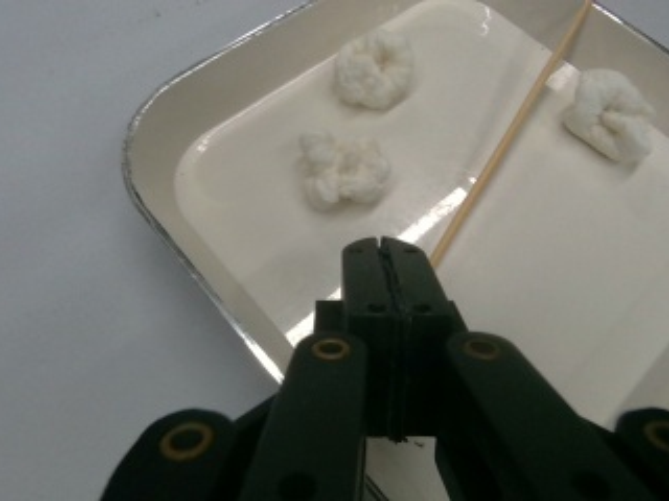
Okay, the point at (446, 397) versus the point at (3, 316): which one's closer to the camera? point at (446, 397)
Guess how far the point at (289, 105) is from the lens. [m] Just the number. 0.141
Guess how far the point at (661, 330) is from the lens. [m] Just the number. 0.121
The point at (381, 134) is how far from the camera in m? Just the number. 0.139
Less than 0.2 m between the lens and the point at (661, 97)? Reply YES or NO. YES.
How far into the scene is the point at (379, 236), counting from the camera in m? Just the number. 0.126
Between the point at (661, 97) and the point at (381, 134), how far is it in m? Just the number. 0.090
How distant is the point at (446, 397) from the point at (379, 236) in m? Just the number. 0.059
